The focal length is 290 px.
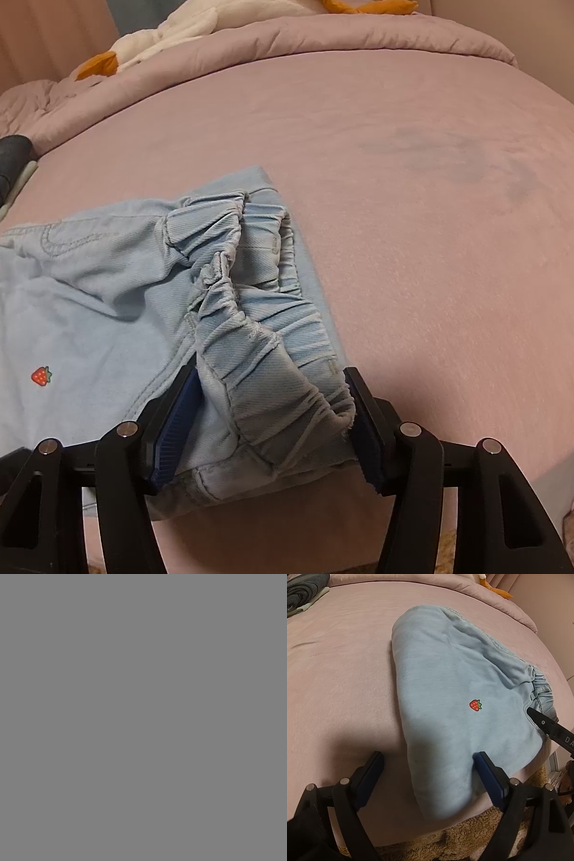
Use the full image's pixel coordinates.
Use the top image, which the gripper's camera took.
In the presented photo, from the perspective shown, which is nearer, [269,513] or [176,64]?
[269,513]

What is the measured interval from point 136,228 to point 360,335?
111 mm

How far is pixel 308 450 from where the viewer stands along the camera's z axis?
8.4 cm

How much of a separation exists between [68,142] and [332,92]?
0.55 m

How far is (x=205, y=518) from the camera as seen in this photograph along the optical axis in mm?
90

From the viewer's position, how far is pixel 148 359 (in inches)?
4.60

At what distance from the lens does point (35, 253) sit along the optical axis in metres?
0.12

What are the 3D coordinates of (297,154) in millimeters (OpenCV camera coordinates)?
(9, -106, 219)

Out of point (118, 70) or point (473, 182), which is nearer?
point (473, 182)

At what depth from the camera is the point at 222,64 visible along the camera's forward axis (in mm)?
442

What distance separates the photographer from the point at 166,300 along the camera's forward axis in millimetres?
115

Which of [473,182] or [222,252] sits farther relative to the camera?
[473,182]

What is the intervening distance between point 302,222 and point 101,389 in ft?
0.47

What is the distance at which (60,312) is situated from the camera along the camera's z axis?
0.13m

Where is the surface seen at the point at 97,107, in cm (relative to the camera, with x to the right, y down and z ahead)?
(-38.4, -37.9, 42.3)

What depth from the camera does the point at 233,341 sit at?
9.2 cm

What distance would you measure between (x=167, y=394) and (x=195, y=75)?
23.54 inches

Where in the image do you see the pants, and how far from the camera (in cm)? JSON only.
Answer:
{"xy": [94, 306], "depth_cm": 12.5}
